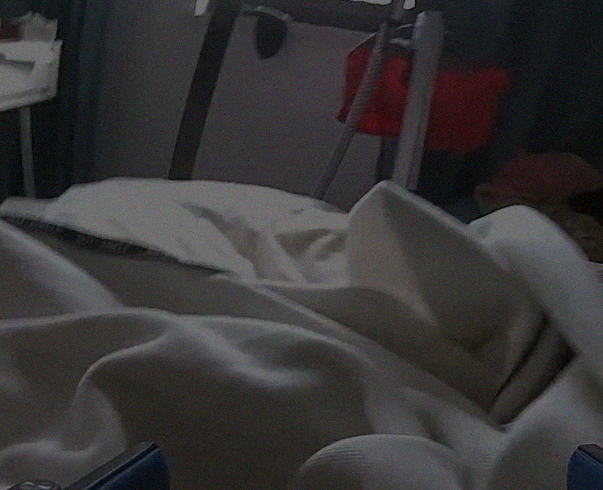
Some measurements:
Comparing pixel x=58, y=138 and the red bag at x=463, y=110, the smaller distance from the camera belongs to the red bag at x=463, y=110.
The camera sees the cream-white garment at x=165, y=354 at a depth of 0.28 m.
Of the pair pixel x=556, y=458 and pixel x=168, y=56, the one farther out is pixel x=168, y=56.
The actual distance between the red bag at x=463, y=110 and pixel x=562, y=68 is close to 0.49 m.
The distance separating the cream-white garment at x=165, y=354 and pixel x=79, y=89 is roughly 1.70 m.
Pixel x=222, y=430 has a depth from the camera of 0.26 m.
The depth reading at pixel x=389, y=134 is 1.27 m.
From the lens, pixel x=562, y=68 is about 1.56 m away.
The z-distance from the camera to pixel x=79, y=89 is 1.77 m.
